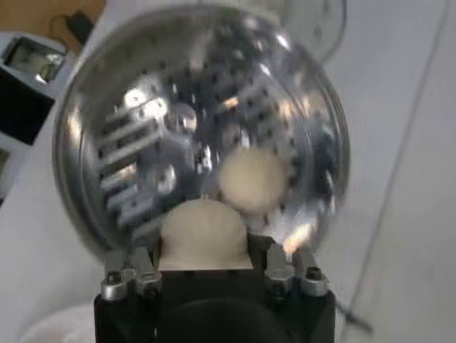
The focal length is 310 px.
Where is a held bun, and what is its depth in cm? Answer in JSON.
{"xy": [204, 233], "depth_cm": 22.7}
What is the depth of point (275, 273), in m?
0.15
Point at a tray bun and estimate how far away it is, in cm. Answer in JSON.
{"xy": [252, 178], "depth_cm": 33.1}
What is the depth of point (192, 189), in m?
0.37
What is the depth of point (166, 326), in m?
0.12
